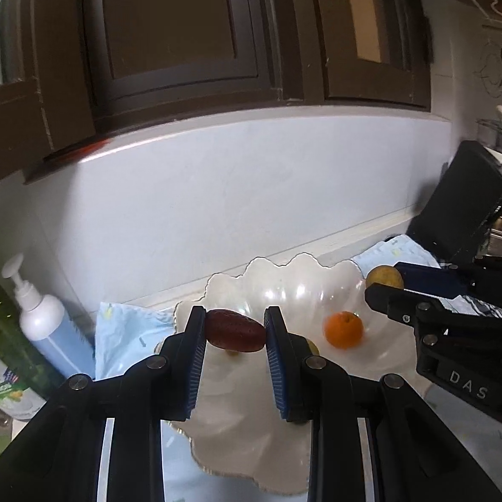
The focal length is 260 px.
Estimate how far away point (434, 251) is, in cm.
38.7
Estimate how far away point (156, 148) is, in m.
0.242
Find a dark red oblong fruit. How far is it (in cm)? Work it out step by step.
Location: (235, 335)
Edge pixels: (232, 351), (238, 312)
Size in the image = √((238 − 232)² + (351 − 312)²) = 39 px
True size ≈ 1.8 cm
Distance from the camera = focal length × true size / size in the image = 260 × 1.8 / 39 = 12.0 cm
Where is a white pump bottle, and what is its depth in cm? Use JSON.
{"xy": [43, 319], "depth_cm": 21.1}
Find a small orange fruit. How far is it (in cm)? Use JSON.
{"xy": [342, 330], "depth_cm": 27.0}
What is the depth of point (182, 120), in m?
0.282
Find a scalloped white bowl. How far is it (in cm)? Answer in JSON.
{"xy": [280, 285], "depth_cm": 34.1}
